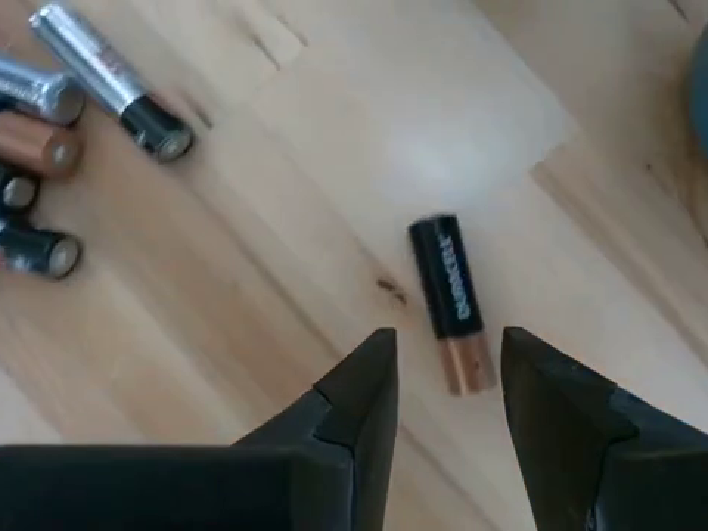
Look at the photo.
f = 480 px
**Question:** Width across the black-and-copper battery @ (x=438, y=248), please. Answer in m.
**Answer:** That'd be about 0.013 m.

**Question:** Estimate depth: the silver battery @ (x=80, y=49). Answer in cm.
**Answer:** It's 12.7 cm away.

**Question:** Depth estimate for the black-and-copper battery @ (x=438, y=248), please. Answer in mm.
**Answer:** Roughly 125 mm.

